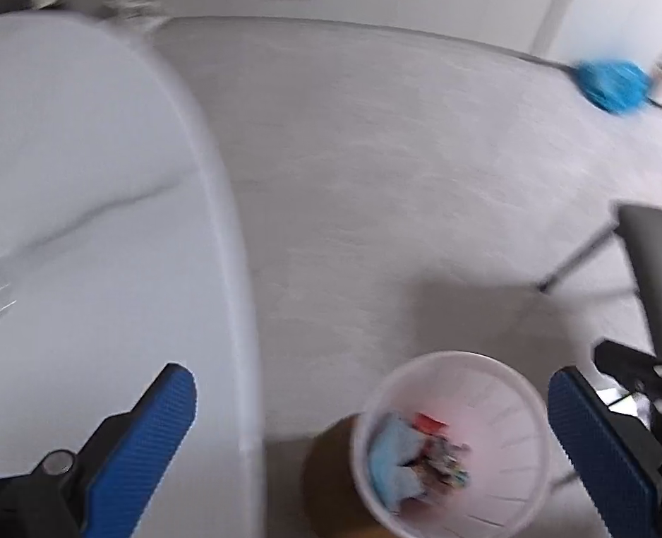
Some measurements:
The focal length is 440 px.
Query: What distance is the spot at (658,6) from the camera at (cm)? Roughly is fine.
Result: Maybe 134 cm.
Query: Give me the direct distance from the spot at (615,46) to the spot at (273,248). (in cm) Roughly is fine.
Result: 192 cm
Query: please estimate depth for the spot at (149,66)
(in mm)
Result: It's 404 mm away.
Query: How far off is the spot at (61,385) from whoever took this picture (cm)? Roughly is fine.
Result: It's 24 cm away.
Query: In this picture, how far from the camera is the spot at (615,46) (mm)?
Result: About 1602 mm.
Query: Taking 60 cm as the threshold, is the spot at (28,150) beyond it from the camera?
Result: Nope.
